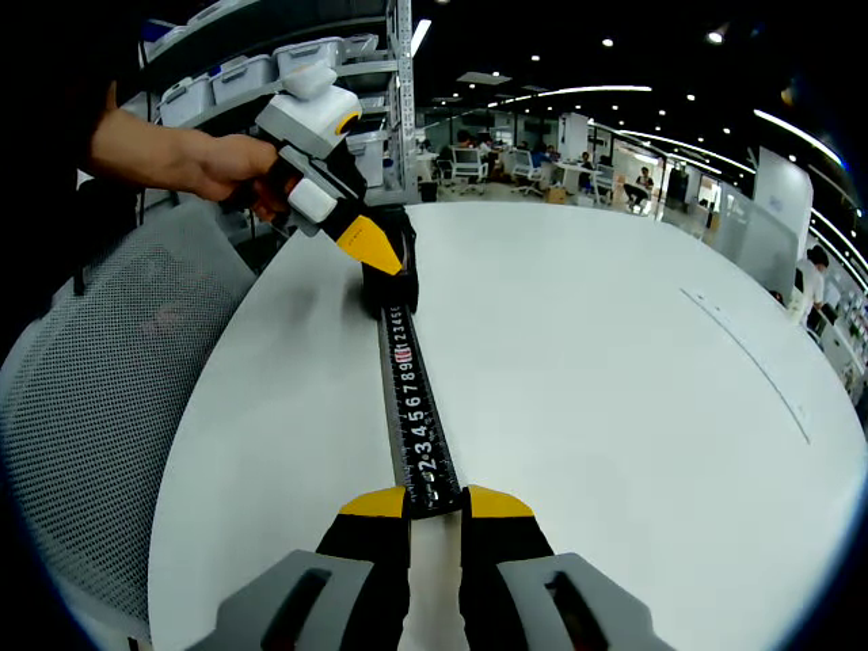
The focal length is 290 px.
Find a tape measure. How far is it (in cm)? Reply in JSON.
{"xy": [421, 446], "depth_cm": 12.9}
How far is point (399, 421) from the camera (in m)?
0.144
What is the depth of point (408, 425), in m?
0.141
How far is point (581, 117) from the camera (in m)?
3.790
